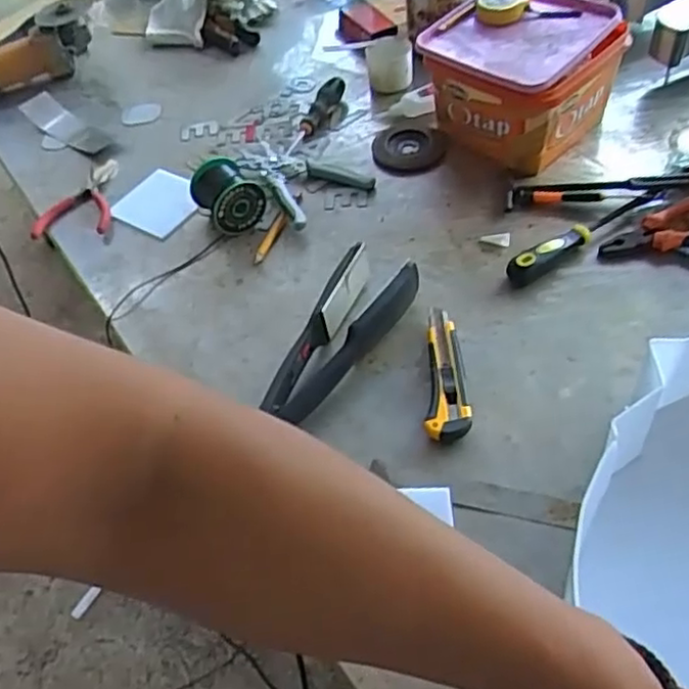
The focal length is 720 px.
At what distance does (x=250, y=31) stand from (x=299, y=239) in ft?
1.76

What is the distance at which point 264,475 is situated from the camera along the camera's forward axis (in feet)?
0.85

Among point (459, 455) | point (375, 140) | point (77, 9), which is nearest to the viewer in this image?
point (459, 455)

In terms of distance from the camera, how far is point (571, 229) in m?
0.81

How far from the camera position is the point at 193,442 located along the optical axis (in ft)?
0.81

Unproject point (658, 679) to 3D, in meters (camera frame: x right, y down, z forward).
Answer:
(0.146, 0.156, 0.335)

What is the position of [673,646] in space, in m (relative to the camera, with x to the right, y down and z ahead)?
(0.265, 0.243, 0.579)

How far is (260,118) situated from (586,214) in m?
0.50

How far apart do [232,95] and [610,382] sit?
781mm

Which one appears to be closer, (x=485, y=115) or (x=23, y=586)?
(x=485, y=115)

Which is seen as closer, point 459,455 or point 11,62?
point 459,455

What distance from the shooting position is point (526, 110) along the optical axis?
0.86m

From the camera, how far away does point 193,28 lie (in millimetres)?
1207

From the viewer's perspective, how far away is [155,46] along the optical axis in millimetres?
1236

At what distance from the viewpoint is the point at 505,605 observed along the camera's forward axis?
29.4 centimetres

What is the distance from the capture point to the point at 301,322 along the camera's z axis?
2.557 ft

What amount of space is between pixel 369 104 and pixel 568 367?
0.55 metres

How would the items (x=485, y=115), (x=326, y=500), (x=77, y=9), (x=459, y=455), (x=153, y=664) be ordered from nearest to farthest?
(x=326, y=500)
(x=459, y=455)
(x=485, y=115)
(x=77, y=9)
(x=153, y=664)

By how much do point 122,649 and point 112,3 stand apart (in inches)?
49.03

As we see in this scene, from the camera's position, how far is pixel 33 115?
1090mm

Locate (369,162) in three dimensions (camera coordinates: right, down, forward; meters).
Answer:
(0.034, -0.248, 0.977)

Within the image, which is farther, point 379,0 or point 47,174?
point 379,0

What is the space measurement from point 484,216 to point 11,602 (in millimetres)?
1187
